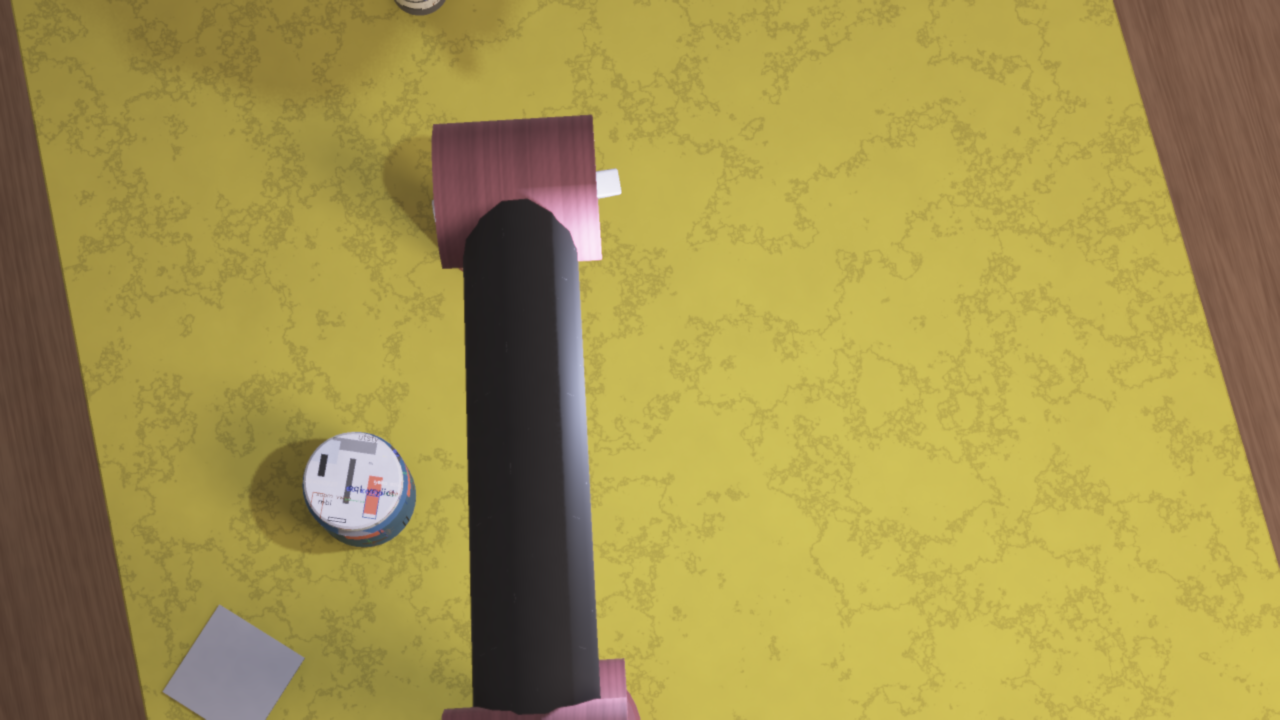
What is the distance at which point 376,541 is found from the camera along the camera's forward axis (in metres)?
1.92

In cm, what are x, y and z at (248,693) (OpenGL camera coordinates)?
(-32.4, -27.6, -191.7)

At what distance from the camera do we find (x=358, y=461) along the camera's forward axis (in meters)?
1.86

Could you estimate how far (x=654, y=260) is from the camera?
1998 millimetres

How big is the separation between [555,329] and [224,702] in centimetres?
70.3

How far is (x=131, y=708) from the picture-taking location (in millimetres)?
2606

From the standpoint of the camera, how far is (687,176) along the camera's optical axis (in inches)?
79.26

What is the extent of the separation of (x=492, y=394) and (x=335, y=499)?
0.56m

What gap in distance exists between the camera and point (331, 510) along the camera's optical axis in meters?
1.86

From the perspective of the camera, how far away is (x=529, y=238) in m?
1.38

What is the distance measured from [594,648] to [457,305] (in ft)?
2.49

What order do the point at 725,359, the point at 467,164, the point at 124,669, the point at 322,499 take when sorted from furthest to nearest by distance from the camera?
the point at 124,669
the point at 725,359
the point at 322,499
the point at 467,164

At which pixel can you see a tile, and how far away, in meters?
(233, 671), 1.920 meters

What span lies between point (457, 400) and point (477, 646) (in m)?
0.72

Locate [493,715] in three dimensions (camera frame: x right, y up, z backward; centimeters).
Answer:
(-7.7, -18.8, -122.6)

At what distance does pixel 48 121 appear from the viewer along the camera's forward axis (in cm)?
202.3

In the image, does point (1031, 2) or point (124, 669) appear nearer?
point (1031, 2)

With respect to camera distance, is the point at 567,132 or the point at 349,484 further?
the point at 349,484
